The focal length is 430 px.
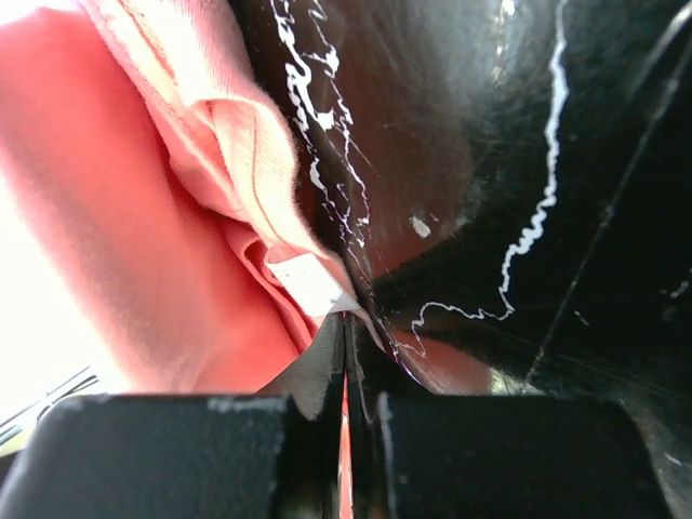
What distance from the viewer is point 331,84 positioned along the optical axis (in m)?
0.074

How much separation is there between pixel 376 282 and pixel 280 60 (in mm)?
59

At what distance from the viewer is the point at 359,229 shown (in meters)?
0.103

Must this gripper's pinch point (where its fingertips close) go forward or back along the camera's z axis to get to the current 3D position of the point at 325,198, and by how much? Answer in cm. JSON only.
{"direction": "back", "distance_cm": 4.0}

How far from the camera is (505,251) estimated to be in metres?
0.063

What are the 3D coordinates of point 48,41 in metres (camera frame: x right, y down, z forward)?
(-0.071, -0.052, 0.098)

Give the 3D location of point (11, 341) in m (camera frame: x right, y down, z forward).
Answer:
(-0.593, 0.135, 0.732)

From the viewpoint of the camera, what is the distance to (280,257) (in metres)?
0.127

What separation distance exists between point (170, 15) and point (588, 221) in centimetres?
8.2

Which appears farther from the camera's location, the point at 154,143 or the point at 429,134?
the point at 154,143

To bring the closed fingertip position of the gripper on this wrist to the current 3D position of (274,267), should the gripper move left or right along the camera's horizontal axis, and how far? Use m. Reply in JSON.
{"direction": "left", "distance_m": 0.021}

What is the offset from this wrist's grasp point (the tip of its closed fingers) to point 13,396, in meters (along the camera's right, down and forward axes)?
(-0.602, 0.217, 0.601)

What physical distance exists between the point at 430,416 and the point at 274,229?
0.093m

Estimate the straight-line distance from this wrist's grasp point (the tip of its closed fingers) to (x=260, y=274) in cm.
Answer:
3.4

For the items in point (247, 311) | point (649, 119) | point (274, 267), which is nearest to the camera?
point (649, 119)

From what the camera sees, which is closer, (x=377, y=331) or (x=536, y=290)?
(x=536, y=290)

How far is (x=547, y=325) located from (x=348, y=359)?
1.91 inches

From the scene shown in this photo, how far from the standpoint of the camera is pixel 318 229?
0.422ft

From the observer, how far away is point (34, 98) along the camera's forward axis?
0.097 meters

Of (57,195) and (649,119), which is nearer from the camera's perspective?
(649,119)

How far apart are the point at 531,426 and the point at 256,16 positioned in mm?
84

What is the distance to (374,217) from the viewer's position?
0.092 meters

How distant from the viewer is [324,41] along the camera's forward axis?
68 millimetres

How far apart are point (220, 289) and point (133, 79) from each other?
0.070 metres

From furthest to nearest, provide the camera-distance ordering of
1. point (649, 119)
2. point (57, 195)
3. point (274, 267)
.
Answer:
1. point (274, 267)
2. point (57, 195)
3. point (649, 119)

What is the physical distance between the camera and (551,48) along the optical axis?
3.9cm

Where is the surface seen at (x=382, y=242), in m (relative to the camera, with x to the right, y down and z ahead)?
(0.007, -0.005, 0.097)
